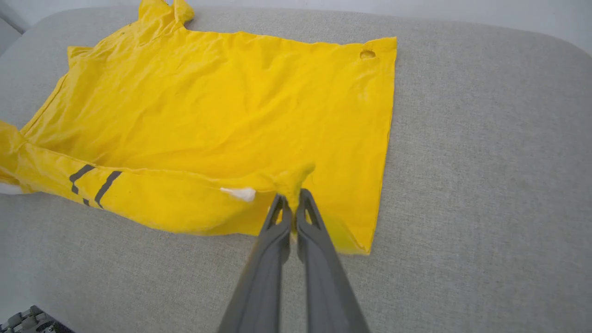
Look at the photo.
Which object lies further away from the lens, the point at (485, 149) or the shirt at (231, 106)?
The shirt at (231, 106)
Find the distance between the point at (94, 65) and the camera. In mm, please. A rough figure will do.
323 millimeters
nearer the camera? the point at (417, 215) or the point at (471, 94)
The point at (417, 215)
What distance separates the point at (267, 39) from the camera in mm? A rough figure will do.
293 millimeters
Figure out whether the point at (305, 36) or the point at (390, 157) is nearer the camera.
The point at (390, 157)
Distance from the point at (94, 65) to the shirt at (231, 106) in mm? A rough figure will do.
245 millimeters
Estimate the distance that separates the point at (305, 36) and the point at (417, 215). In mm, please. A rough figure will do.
270 millimeters
